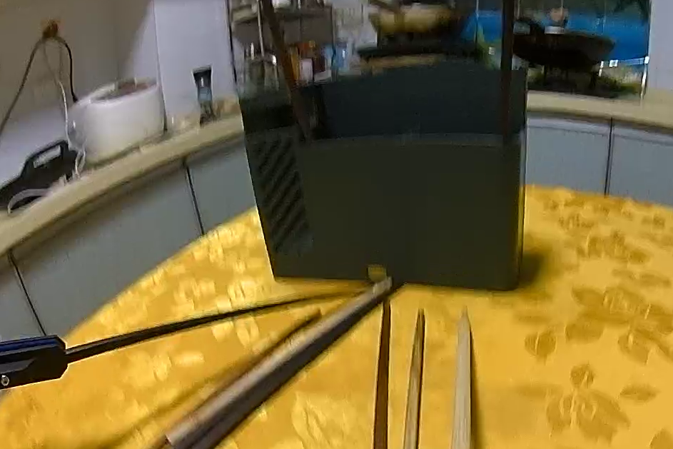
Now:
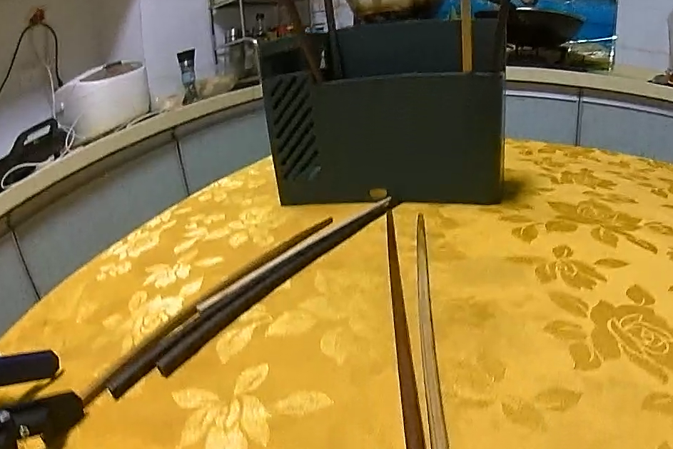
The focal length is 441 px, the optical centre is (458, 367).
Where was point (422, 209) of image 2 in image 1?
[425, 300]
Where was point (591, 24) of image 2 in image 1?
[622, 46]
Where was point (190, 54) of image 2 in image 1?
[206, 73]
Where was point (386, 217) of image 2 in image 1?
[382, 313]
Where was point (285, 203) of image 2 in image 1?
[278, 275]
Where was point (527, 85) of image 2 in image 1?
[555, 114]
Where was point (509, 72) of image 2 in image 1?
[535, 102]
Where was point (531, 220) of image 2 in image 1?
[549, 320]
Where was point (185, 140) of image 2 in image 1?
[197, 168]
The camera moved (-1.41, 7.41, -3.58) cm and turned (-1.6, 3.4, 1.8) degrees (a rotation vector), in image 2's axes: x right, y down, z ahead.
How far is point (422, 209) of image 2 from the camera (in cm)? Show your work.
Match in image 1: (425, 300)
Lens distortion: too large to triangulate
Depth ≈ 34.9 cm
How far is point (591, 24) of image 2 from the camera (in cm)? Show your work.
Match in image 1: (622, 46)
Lens distortion: too large to triangulate
Depth ≈ 112.4 cm
